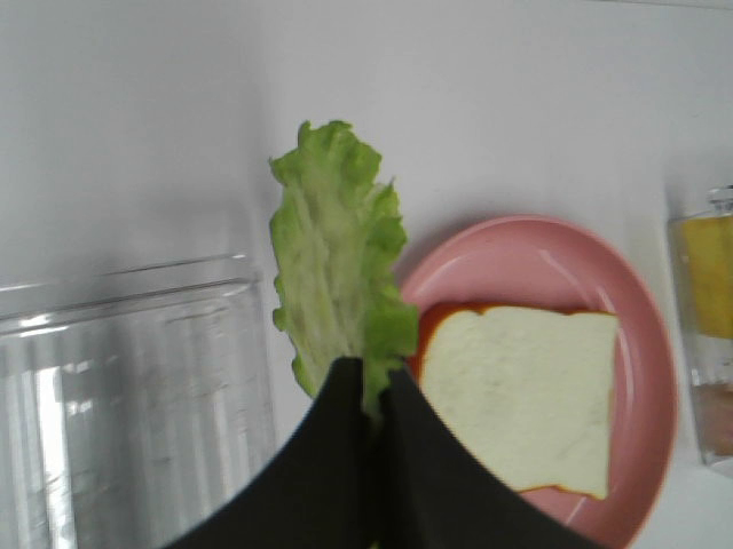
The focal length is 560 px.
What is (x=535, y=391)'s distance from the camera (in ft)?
1.063

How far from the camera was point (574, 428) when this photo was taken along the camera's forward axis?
33.2 centimetres

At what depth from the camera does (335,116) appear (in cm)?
31.9

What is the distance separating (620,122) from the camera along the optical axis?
1.314 feet

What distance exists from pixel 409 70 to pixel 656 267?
22.5cm

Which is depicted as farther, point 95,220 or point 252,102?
point 252,102

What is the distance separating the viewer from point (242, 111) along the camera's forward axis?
300 millimetres

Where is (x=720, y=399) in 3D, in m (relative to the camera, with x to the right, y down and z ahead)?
(0.238, 0.101, 0.381)

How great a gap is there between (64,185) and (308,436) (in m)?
0.229

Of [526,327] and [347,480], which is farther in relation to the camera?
[526,327]

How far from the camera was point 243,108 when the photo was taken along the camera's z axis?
30.0 centimetres

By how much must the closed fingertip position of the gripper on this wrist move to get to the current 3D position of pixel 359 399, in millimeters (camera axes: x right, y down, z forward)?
(-1, -6, -23)

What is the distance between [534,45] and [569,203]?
0.107 meters

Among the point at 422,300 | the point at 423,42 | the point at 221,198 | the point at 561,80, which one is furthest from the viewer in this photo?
the point at 561,80

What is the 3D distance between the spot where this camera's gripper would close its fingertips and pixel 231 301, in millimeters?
181

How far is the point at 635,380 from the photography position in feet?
1.186

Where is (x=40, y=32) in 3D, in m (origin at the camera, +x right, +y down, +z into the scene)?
(-0.152, -0.102, 0.267)

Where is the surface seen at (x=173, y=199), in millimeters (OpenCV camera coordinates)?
(-95, -25, 283)

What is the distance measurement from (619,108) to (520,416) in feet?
0.755

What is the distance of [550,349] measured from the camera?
33.0cm

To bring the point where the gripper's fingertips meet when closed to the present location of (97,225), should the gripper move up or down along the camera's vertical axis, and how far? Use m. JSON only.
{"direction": "up", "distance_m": 0.043}

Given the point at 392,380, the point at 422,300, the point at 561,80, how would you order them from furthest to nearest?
the point at 561,80
the point at 422,300
the point at 392,380

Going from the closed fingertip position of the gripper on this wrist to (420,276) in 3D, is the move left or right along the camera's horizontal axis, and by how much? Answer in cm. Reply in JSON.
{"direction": "right", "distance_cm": 3.1}

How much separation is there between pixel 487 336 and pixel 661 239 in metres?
0.178

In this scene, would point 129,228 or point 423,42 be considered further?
point 423,42

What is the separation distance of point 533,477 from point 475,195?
0.167 meters

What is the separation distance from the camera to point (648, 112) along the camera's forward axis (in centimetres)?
41.2
